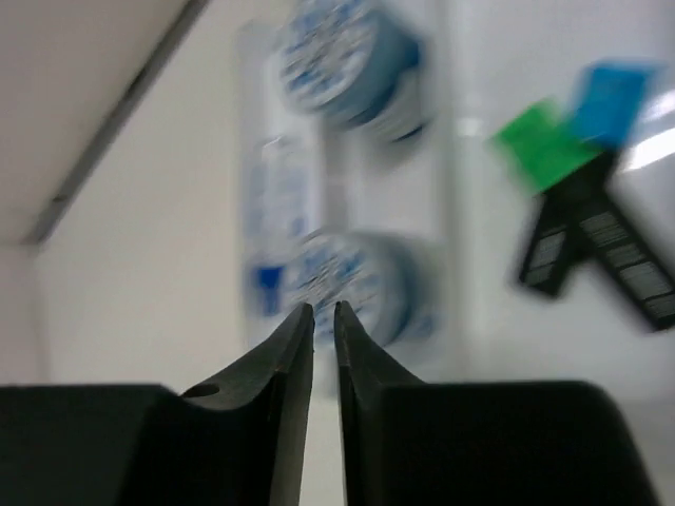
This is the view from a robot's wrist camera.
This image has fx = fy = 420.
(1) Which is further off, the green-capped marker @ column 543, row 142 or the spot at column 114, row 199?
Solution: spot at column 114, row 199
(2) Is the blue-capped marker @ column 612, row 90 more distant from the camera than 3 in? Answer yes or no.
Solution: yes
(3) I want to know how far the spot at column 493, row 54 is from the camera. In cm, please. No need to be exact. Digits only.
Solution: 22
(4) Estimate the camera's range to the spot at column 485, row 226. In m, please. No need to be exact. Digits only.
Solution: 0.22
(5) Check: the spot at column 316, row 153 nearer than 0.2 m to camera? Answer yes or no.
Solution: no
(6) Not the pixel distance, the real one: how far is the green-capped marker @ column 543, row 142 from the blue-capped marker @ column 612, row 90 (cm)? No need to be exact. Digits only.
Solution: 3
